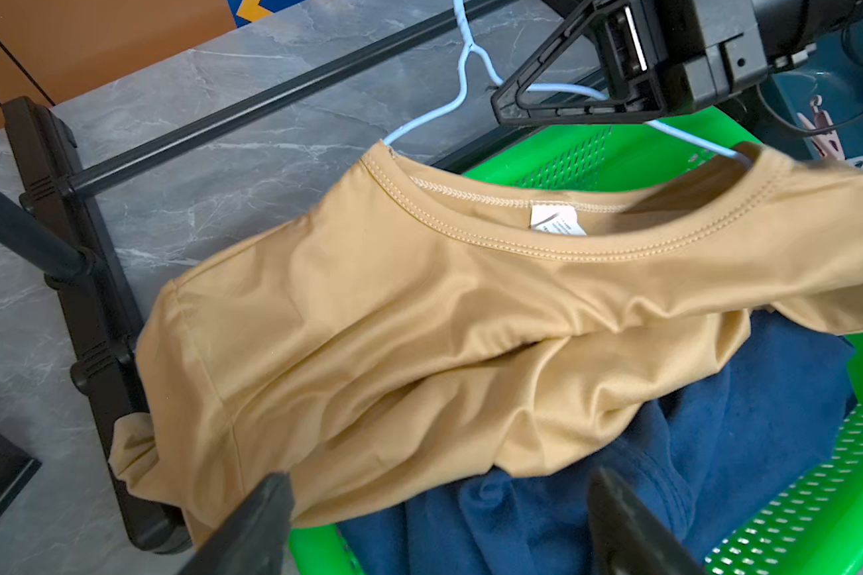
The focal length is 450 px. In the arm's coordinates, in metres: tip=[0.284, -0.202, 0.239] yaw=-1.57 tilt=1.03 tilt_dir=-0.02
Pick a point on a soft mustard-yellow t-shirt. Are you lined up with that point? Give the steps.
Soft mustard-yellow t-shirt: pixel (405, 342)
Where the gripper would land if it went straight down: (432, 519)
Error right in the image ≈ -0.014 m
Error up in the image ≈ 0.068 m
Image right, in the arm's axes = (cos(yaw), sin(yaw)) = (cos(-1.57), sin(-1.57)) = (0.001, -1.000)
Image up, in the arm's axes = (-sin(yaw), cos(yaw)) = (1.000, 0.001)
Move = error right × image right + error up × image up = -0.014 × (0.001, -1.000) + 0.068 × (1.000, 0.001) = (0.068, 0.014) m
New position = tip + move = (0.284, -0.202) + (0.068, 0.014) = (0.352, -0.188) m
Distance to move = √(0.068² + 0.014²) = 0.069 m
Lined up (within 0.02 m)? 0.069 ≥ 0.02, so no
